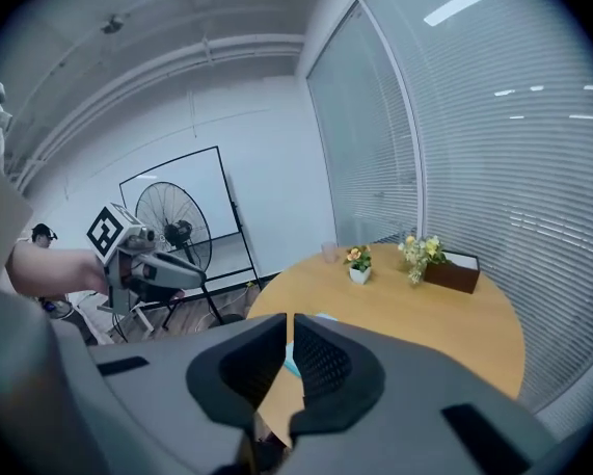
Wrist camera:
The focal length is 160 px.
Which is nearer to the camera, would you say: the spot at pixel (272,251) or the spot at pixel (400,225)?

spot at pixel (400,225)

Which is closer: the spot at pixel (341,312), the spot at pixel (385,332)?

spot at pixel (385,332)

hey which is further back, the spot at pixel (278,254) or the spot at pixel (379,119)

spot at pixel (278,254)

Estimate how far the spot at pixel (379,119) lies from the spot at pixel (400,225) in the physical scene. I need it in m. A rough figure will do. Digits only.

0.76

